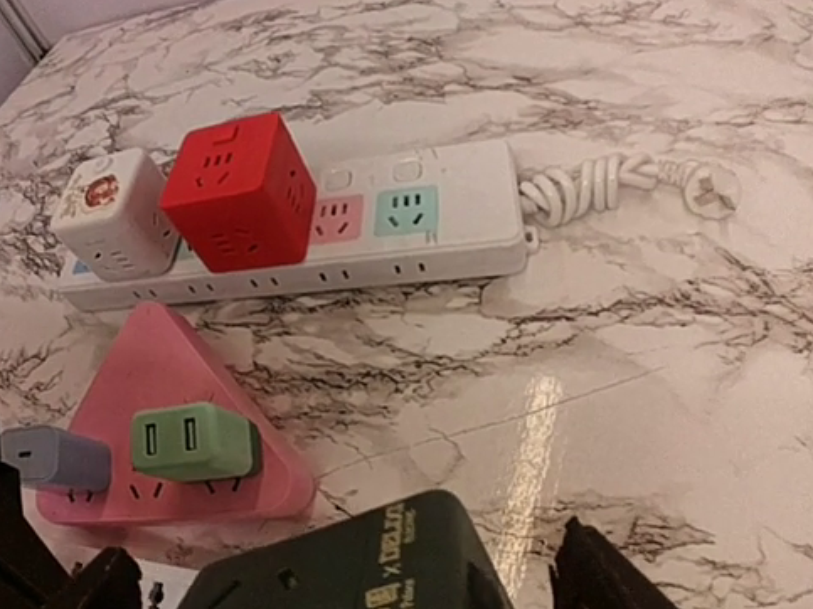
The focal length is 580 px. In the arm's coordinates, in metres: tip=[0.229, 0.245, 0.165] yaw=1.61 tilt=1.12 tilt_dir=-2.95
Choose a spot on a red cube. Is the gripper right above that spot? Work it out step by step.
Red cube: pixel (238, 197)
Going straight down, the gripper lands at: (338, 579)
Offset right in the image ~ -0.067 m
Offset up in the image ~ 0.182 m
Image right, in the arm's axes = (cos(yaw), sin(yaw)) = (cos(1.61), sin(1.61)) = (-0.039, 0.999)
Image up, in the arm's axes = (-sin(yaw), cos(yaw)) = (-0.999, -0.039)
Move = offset right * image right + offset up * image up = -0.067 * (-0.039, 0.999) + 0.182 * (-0.999, -0.039) = (-0.179, -0.074) m
New position = tip + move = (0.229, 0.245) + (-0.179, -0.074) = (0.050, 0.171) m
Length of the move = sqrt((-0.179)**2 + (-0.074)**2) = 0.194 m
Lined up (within 0.02 m)? 0.194 >= 0.02, so no
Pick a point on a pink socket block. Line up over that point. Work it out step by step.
Pink socket block: pixel (160, 365)
Going straight down, the gripper lands at: (338, 579)
Offset right in the image ~ -0.126 m
Offset up in the image ~ 0.124 m
Image right, in the arm's axes = (cos(yaw), sin(yaw)) = (cos(1.61), sin(1.61)) = (-0.039, 0.999)
Image up, in the arm's axes = (-sin(yaw), cos(yaw)) = (-0.999, -0.039)
Move = offset right * image right + offset up * image up = -0.126 * (-0.039, 0.999) + 0.124 * (-0.999, -0.039) = (-0.119, -0.131) m
New position = tip + move = (0.229, 0.245) + (-0.119, -0.131) = (0.110, 0.114) m
Length of the move = sqrt((-0.119)**2 + (-0.131)**2) = 0.177 m
Lined up to begin with (within 0.02 m)? 0.177 >= 0.02, so no
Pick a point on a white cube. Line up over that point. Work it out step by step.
White cube: pixel (111, 222)
Going straight down, the gripper lands at: (338, 579)
Offset right in the image ~ -0.148 m
Offset up in the image ~ 0.194 m
Image right, in the arm's axes = (cos(yaw), sin(yaw)) = (cos(1.61), sin(1.61)) = (-0.039, 0.999)
Image up, in the arm's axes = (-sin(yaw), cos(yaw)) = (-0.999, -0.039)
Move = offset right * image right + offset up * image up = -0.148 * (-0.039, 0.999) + 0.194 * (-0.999, -0.039) = (-0.188, -0.155) m
New position = tip + move = (0.229, 0.245) + (-0.188, -0.155) = (0.041, 0.090) m
Length of the move = sqrt((-0.188)**2 + (-0.155)**2) = 0.244 m
Lined up to begin with (within 0.02 m)? 0.244 >= 0.02, so no
